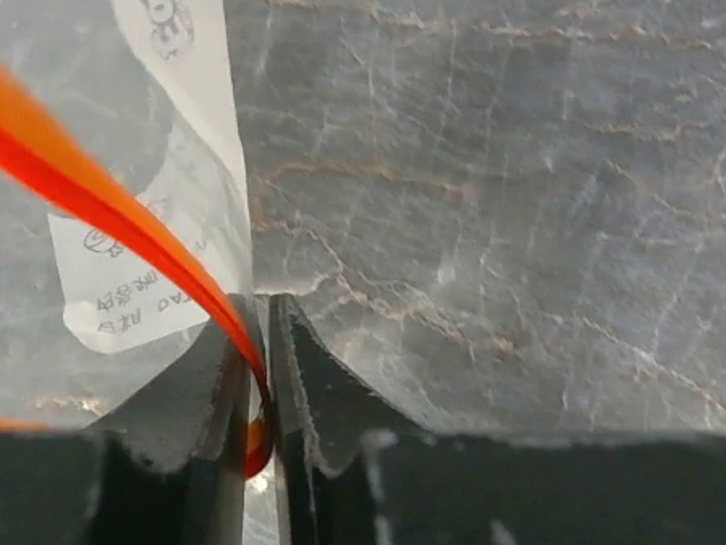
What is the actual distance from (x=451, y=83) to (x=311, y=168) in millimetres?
50

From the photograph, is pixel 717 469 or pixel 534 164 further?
pixel 534 164

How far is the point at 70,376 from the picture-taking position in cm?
24.0

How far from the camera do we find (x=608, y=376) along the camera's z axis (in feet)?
0.628

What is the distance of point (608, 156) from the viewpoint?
0.639 feet

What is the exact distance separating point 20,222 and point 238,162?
0.094m

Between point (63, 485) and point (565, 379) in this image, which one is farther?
point (565, 379)

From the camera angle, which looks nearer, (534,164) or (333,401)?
(333,401)

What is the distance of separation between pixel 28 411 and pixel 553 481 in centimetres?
25.0

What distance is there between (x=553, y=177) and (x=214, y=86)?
0.384 ft

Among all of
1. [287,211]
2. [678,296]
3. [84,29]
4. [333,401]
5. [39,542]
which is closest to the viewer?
[39,542]

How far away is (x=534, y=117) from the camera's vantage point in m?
0.201

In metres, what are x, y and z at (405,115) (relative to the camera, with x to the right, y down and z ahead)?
(0.012, -0.047, 0.212)

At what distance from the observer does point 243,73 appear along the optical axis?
0.229 meters

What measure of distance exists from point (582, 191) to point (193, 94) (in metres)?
0.133

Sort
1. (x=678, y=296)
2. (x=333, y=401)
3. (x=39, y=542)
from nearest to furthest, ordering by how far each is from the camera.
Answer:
1. (x=39, y=542)
2. (x=333, y=401)
3. (x=678, y=296)

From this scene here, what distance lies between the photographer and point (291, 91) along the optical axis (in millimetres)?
223

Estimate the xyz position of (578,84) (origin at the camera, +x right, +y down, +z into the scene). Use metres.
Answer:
(0.058, -0.052, 0.198)

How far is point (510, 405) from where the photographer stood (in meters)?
0.198

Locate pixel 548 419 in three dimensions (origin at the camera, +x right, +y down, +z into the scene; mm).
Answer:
(48, 38, 195)

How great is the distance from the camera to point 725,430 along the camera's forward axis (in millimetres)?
183

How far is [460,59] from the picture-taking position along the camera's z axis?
0.208 meters

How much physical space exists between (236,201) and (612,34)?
12.1 centimetres
